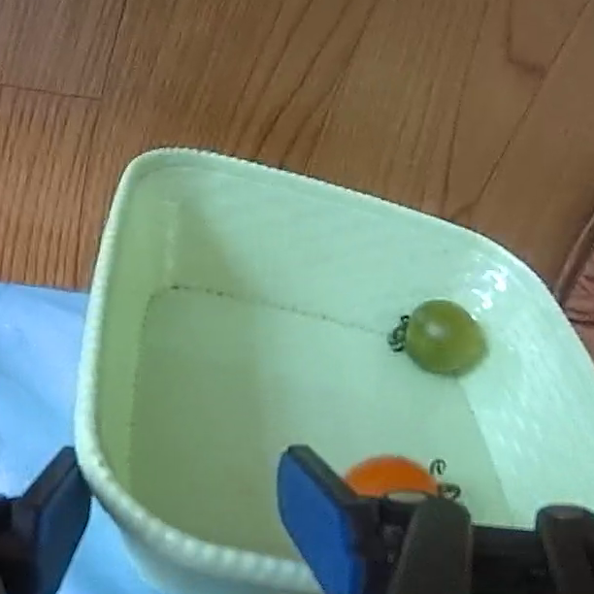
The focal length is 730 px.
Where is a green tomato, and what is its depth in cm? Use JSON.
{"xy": [441, 335], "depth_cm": 27.5}
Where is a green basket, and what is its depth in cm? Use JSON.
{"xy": [247, 300], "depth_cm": 28.2}
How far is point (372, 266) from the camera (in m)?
0.285
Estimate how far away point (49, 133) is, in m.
0.269
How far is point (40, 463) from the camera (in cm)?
19.8
